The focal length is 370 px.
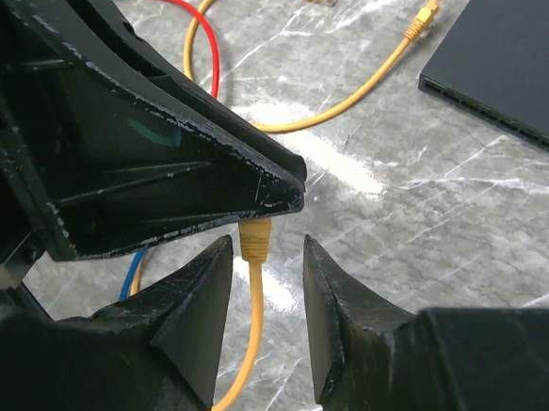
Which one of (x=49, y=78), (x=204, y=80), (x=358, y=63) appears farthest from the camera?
(x=204, y=80)

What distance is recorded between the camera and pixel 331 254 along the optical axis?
0.961 ft

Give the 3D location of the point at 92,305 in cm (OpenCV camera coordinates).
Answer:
(-17.5, 9.6, 35.8)

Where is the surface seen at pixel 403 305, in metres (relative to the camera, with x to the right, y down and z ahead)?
(0.095, 0.073, 0.272)

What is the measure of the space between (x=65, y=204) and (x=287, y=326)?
22.0 cm

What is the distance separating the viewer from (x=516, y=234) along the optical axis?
25.5cm

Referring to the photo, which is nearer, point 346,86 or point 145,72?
point 145,72

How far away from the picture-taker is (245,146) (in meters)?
0.126

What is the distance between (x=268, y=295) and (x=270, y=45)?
0.221 metres

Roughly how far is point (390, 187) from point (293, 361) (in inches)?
6.13

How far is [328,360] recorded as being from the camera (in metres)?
0.070

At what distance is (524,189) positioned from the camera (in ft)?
0.841

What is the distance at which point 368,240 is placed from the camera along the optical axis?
285 millimetres

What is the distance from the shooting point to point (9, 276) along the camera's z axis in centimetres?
10.8

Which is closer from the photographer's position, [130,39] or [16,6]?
[16,6]

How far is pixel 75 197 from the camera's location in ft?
0.378

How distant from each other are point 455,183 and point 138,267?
0.280 meters

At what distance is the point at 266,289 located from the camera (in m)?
0.306

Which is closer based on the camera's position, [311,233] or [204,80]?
[311,233]

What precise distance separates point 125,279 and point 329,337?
0.314 m

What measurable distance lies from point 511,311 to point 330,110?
285 mm

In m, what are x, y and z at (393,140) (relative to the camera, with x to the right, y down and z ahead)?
(0.093, -0.051, 0.289)

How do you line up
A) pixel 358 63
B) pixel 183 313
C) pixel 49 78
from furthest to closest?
pixel 358 63 > pixel 49 78 > pixel 183 313
